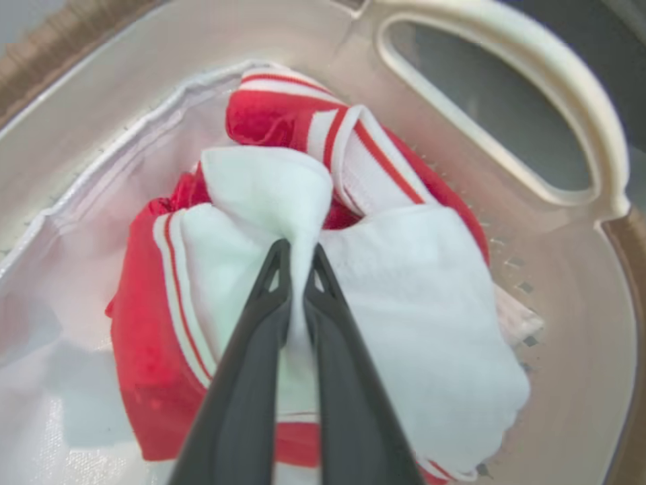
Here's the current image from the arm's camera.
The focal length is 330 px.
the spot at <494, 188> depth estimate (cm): 14.6
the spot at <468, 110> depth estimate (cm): 12.7
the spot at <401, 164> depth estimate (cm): 11.8
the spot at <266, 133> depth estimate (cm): 12.5
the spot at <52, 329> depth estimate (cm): 13.0
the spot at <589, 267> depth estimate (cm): 14.0
